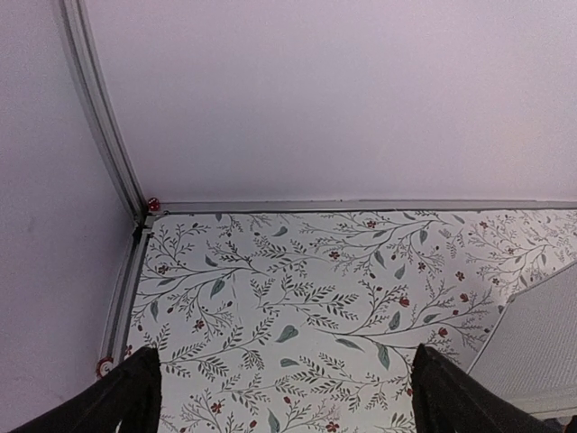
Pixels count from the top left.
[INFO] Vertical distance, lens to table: 0.386 m
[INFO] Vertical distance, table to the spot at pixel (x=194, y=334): 0.000 m
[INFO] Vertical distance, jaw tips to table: 0.282 m
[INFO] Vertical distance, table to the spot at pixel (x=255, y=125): 0.143 m
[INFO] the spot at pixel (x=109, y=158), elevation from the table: 0.115 m
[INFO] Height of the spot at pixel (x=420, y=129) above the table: 0.146 m
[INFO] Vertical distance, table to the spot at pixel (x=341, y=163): 0.072 m
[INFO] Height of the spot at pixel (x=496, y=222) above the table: 0.000 m
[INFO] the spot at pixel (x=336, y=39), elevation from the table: 0.275 m
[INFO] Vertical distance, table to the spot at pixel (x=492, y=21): 0.342 m
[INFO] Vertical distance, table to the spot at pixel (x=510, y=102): 0.221 m
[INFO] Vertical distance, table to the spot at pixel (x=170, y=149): 0.103 m
